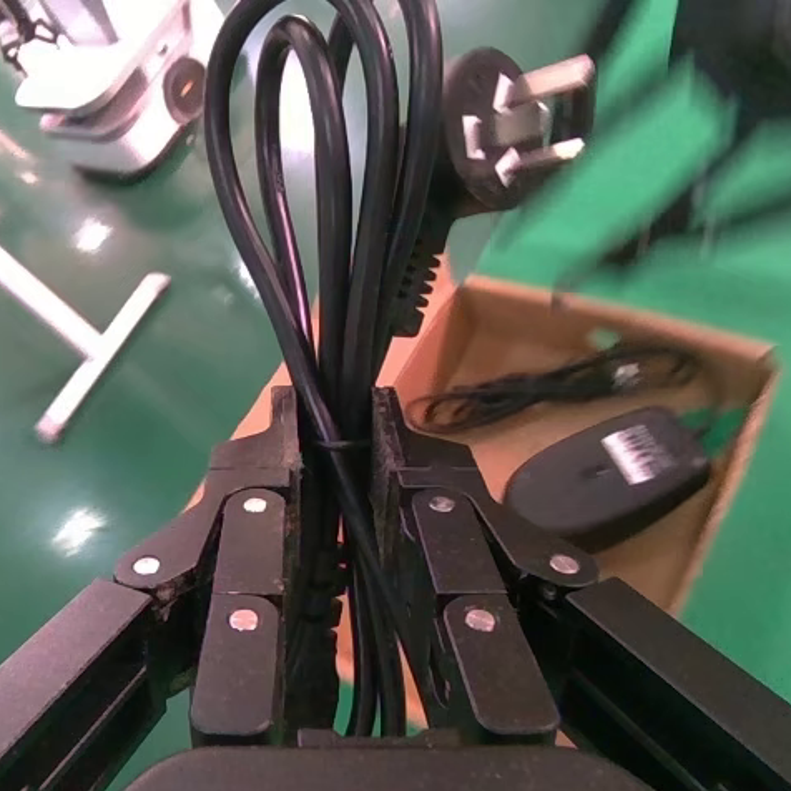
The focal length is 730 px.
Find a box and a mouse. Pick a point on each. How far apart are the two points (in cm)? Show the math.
Box: pixel (732, 466), depth: about 34.5 cm
Mouse: pixel (609, 472), depth: about 35.1 cm
Difference across the image: about 5.7 cm
Depth difference = 35.1 - 34.5 = 0.6 cm
Straight-line distance = sqrt(difference across the image^2 + depth difference^2) = sqrt(5.7^2 + 0.6^2) = 5.7 cm
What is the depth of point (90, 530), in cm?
155.8
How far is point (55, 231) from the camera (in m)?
2.223
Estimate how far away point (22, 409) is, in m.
1.845
